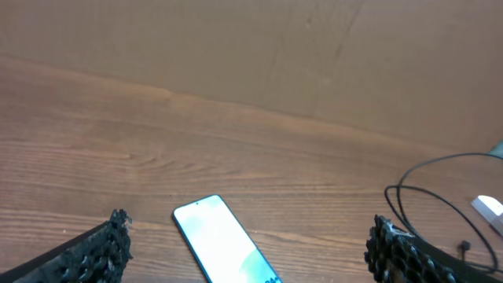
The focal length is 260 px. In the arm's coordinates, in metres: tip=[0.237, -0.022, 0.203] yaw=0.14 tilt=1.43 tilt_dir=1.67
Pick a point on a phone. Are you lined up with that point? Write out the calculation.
Phone: at (233, 262)
Spot straight below the gripper: below the image
Gap right in the image ≈ 0.041 m
Gap up in the image ≈ 0.112 m
Image right, in the arm's axes = (cos(yaw), sin(yaw)) = (cos(0.14), sin(0.14)) = (0.990, 0.140)
Image up, in the arm's axes = (-sin(yaw), cos(yaw)) = (-0.140, 0.990)
Move = gap right × image right + gap up × image up = 0.041 × (0.990, 0.140) + 0.112 × (-0.140, 0.990) = (0.025, 0.117) m
Target = tip + move = (0.237, -0.022) + (0.025, 0.117) = (0.262, 0.095) m
Length of the move = √(0.025² + 0.117²) = 0.120 m
Lined up (within 0.02 m)? 0.120 ≥ 0.02, so no
